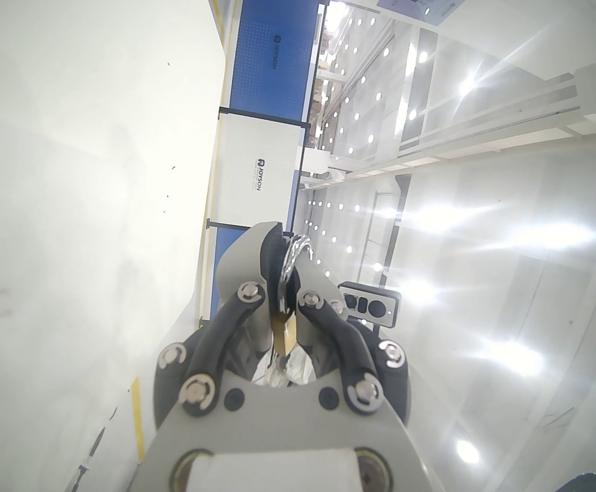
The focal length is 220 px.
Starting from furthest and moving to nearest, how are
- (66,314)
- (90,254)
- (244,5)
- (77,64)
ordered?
(244,5) > (90,254) > (66,314) > (77,64)

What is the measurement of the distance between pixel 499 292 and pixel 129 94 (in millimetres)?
4411

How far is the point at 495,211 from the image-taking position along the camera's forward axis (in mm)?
3292

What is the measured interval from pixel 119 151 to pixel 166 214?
0.142m

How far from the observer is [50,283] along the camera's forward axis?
0.496ft

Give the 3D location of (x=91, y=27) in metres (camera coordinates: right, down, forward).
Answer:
(-0.144, -0.159, 0.140)

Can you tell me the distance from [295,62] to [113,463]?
415.6cm

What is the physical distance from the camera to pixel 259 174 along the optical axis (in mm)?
2925

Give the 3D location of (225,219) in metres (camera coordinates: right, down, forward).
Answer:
(-0.883, -0.360, 3.073)

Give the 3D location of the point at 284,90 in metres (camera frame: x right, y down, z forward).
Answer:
(-0.054, -1.911, 2.689)

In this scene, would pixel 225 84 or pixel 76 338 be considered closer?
pixel 76 338

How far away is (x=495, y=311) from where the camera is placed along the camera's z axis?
3088 millimetres

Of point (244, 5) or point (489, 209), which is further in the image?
point (489, 209)

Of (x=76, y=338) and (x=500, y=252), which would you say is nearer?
(x=76, y=338)

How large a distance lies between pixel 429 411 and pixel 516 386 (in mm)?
1592

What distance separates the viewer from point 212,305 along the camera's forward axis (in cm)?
335.0

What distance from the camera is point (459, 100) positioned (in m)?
3.913

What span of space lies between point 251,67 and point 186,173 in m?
3.012

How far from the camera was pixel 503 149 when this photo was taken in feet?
10.788

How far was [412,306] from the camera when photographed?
4447 millimetres

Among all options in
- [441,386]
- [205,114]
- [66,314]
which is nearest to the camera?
[66,314]

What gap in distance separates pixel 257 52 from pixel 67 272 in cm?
335.0

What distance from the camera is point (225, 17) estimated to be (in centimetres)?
236.9
